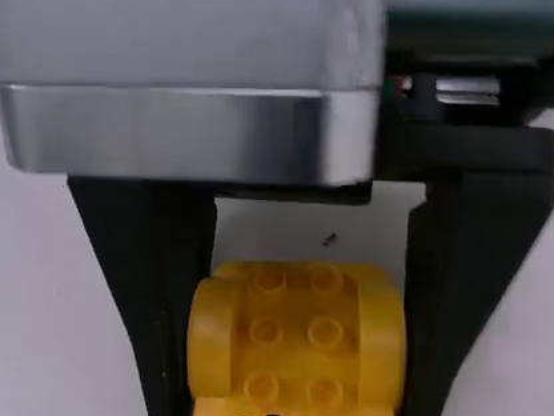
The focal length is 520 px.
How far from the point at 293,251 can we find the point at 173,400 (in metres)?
0.073

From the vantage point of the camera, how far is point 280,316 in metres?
0.140

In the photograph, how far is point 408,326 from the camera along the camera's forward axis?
132 mm

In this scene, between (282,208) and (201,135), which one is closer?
(201,135)

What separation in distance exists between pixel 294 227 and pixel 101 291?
7.2cm

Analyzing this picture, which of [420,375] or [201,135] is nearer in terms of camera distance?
[201,135]

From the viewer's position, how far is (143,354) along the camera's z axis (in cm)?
12.3

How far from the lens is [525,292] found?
170 millimetres

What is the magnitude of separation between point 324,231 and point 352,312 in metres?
0.054

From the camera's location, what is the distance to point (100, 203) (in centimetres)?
11.4

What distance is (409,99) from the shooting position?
109 millimetres

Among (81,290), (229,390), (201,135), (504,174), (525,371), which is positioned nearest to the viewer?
(201,135)

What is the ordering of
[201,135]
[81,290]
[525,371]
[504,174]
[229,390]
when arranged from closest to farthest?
[201,135]
[504,174]
[229,390]
[525,371]
[81,290]

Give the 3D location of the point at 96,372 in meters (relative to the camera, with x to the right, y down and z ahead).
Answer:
(-0.058, 0.052, 0.161)

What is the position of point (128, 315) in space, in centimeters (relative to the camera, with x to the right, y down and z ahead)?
(-3.5, 2.5, 12.1)

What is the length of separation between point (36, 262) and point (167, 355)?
90 millimetres

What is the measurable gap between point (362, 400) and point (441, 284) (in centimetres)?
3.8

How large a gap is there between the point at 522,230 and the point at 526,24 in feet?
0.173

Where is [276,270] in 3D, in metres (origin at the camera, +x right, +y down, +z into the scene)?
(0.000, 0.018, 0.147)

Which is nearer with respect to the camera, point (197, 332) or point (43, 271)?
point (197, 332)

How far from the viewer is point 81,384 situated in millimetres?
158

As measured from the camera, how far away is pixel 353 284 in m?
0.143

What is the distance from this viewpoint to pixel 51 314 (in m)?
0.174
